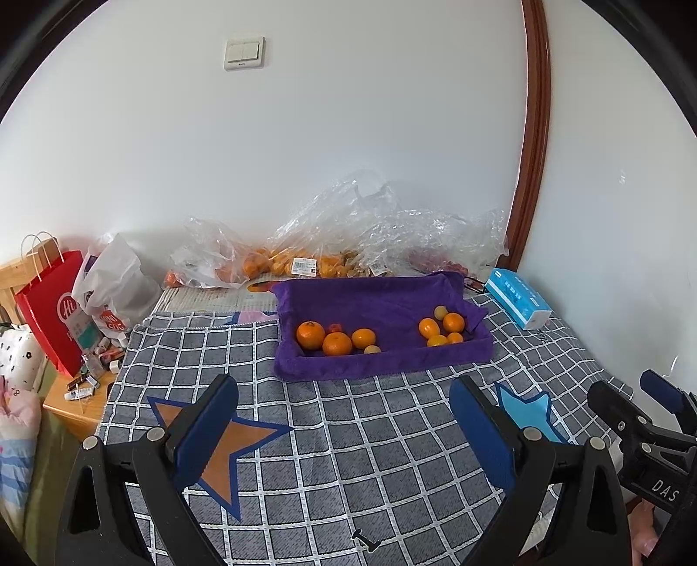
Q: Checking: how far is the bench at pixel (392,436) from my camera right now?
A: 28.7 cm
Q: Checking: how far is the spot at (473,359) from my camera right now?
A: 39.3 cm
Q: Checking: how far is the fruit tray at pixel (384,362) from my camera right now?
A: 35.9 cm
